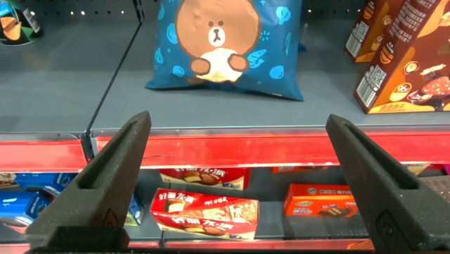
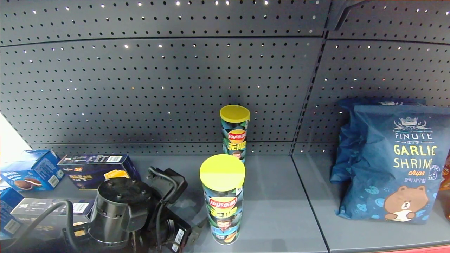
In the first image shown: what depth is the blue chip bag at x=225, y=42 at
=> 24.6 centimeters from the camera.
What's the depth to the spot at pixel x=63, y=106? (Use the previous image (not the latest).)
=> About 28.7 centimeters.
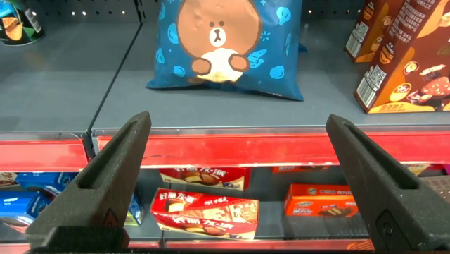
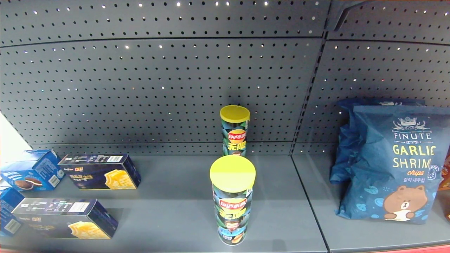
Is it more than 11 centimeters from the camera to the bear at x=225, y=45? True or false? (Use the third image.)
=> true
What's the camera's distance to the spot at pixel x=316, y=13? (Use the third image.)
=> About 46.2 centimeters from the camera.
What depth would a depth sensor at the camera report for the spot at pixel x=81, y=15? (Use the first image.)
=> 44.0 centimeters.
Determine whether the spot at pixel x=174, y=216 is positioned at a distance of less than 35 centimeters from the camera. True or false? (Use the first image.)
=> false
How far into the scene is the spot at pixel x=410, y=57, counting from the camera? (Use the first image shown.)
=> The spot at pixel x=410, y=57 sits about 22.6 centimeters away.
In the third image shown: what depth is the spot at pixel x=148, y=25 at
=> It's roughly 42.6 centimeters from the lens.
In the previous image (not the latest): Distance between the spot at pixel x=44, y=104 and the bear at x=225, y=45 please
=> 24.2 centimeters
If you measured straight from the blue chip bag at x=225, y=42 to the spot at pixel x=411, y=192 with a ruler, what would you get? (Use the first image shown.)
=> roughly 21.3 centimeters
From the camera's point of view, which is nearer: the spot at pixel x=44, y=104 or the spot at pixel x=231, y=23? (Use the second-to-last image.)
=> The spot at pixel x=231, y=23 is closest.
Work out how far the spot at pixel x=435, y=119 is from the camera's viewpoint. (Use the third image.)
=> Roughly 27.0 centimeters.
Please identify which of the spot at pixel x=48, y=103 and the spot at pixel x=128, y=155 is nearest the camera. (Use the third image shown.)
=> The spot at pixel x=128, y=155, I think.
